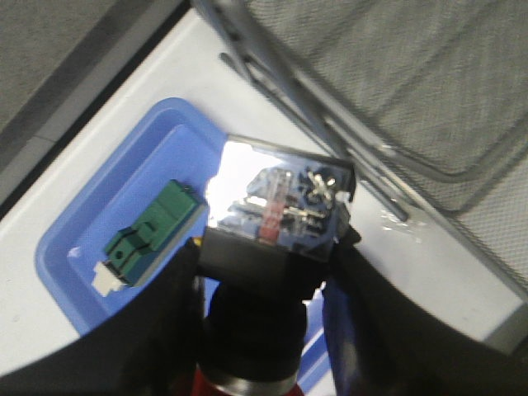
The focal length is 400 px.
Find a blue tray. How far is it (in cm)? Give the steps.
Location: (175, 143)
Edge pixels: (58, 303), (209, 123)
Apparent size = √((209 - 58)² + (303 - 123)²) = 235 px
Physical size ≈ 26.3 cm
Depth = focal length · physical size / apparent size = 400 · 26.3 / 235 = 44.8 cm
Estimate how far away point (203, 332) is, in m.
0.110
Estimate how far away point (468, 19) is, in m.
0.270
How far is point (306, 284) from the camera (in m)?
0.103
